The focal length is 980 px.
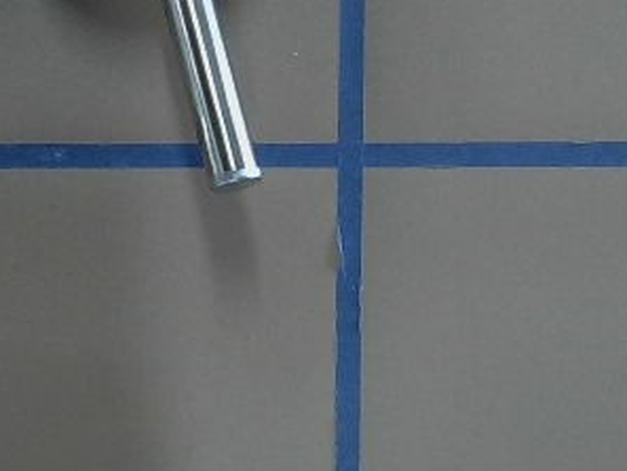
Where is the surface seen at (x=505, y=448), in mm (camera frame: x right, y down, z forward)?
(76, 85, 401)

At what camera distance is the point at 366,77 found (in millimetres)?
399

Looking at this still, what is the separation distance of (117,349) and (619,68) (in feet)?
0.751

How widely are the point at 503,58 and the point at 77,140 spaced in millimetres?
174

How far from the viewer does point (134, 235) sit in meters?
0.391

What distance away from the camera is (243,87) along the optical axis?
0.395 metres

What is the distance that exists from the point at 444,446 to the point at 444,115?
0.434 ft

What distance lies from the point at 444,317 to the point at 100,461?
0.151 meters

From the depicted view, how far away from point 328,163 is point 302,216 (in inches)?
0.92

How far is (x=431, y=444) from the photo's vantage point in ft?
1.309

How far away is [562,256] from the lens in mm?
404

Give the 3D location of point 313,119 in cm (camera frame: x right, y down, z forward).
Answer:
(0.0, -4.7, 39.7)

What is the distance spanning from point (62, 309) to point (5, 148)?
7.0cm

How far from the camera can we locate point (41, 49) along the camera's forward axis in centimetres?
38.9

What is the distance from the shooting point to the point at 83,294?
389 millimetres

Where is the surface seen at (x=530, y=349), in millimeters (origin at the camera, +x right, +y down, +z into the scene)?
(85, 45, 402)

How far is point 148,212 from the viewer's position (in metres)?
0.392

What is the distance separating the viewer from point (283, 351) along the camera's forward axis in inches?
15.56
